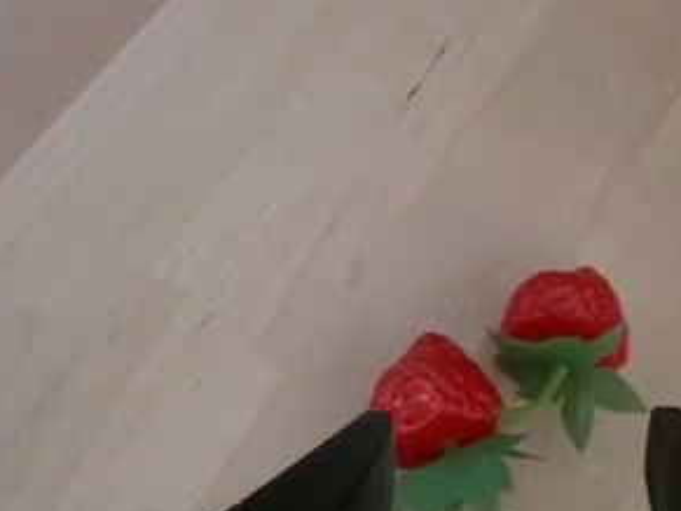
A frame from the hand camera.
**Question:** More than 28 cm between the camera and the point at x=375, y=355?
**Answer:** No

**Question:** Taking depth into account, what's the distance between the point at x=586, y=488 and the point at x=258, y=188, in centimeters? No need to be exact.
**Answer:** Approximately 12 cm

**Question:** Compute the depth of the point at x=258, y=188 in camera coordinates. I need it in centimeters. No need to be exact.
**Answer:** Approximately 21 cm

